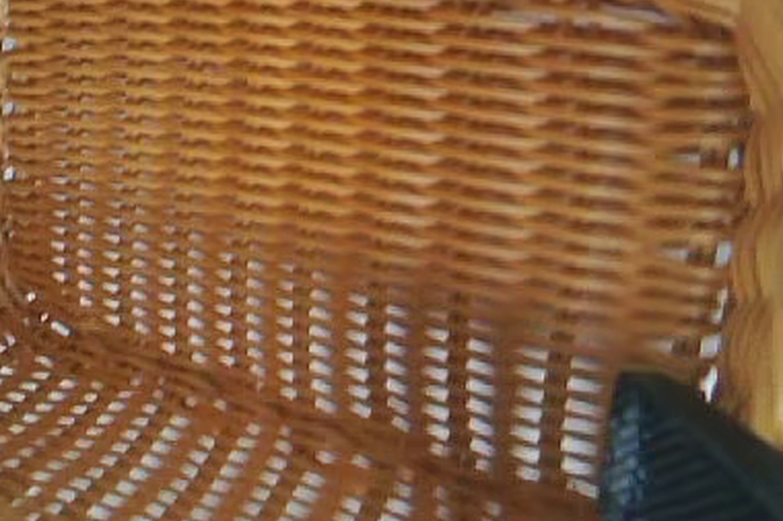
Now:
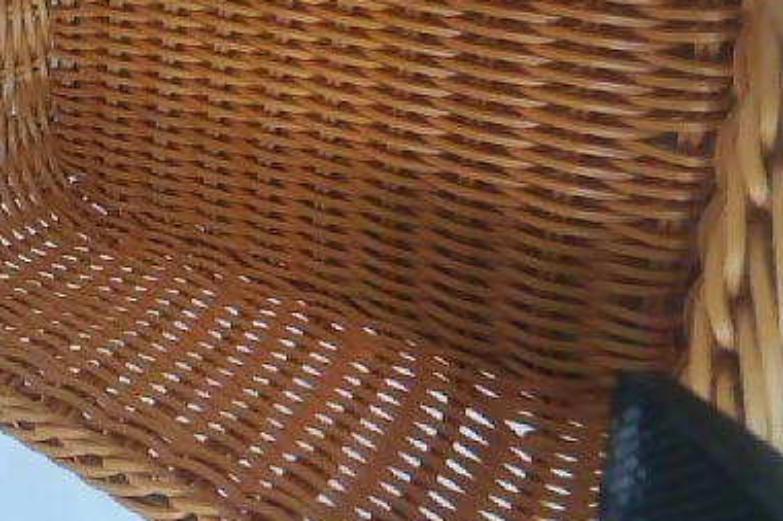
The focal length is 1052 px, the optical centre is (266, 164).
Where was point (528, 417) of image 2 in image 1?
out of view
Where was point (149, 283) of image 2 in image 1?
[115, 412]
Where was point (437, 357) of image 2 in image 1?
[436, 490]
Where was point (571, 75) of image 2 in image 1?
[566, 180]
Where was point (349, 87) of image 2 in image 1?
[326, 195]
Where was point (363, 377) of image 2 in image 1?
[355, 517]
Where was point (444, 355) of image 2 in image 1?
[443, 488]
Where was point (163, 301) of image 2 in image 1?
[131, 433]
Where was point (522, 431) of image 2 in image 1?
out of view
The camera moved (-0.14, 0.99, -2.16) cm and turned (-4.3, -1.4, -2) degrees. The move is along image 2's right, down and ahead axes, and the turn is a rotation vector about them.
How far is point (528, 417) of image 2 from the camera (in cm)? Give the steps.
Same point in image 1: out of view, so can't triangulate
Estimated depth ≈ 26.5 cm
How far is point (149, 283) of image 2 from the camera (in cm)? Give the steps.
Same point in image 1: (115, 412)
Lens distortion: small
Without the rotation = (115, 412) rotated by (4.3, 1.4, 2) degrees = (136, 324)
Parallax in y = 324 - 283 = 41 px
Pixels from centre = 324 - 164 = 160 px
Depth = (focal length × move down - pixels from centre × move ahead) / parallax = (1052 × 0.99 - 160 × (-2.16)) / 41 = (1041.48 - (-345.6)) / 41 = 1387.08 / 41 = 33.8 cm
